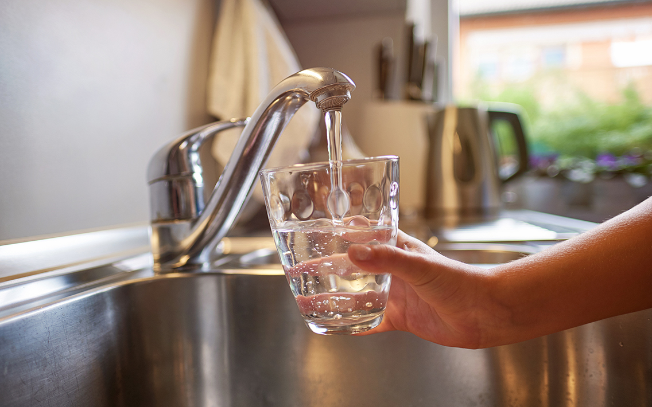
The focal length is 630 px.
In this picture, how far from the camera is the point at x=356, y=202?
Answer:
374 millimeters
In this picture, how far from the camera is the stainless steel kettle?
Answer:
1088 millimeters
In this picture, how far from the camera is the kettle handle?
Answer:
1103 millimeters
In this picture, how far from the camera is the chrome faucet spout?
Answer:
487 millimeters
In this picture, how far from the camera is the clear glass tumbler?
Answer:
368 millimeters
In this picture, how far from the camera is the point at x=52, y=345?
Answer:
397 millimeters
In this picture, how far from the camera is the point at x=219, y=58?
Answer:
796 millimeters
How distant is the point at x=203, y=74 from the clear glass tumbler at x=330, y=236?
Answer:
498 millimeters
